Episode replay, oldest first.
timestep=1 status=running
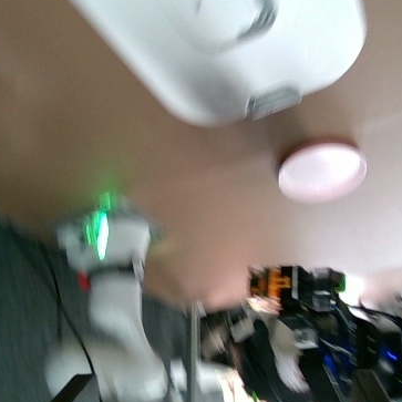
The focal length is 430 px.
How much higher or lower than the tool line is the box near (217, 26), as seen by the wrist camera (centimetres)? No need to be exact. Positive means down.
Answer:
-23
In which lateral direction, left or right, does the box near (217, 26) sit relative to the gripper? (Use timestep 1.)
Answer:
left
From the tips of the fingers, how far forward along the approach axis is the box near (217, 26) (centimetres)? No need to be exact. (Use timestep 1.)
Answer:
28
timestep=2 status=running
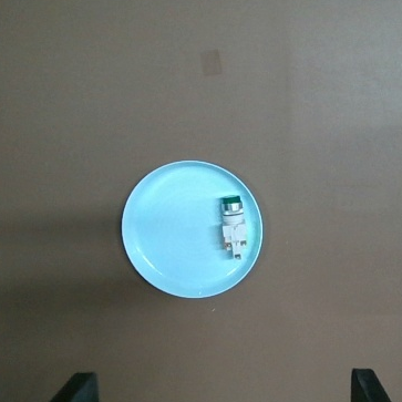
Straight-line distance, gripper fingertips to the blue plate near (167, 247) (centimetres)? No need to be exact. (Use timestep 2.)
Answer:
43
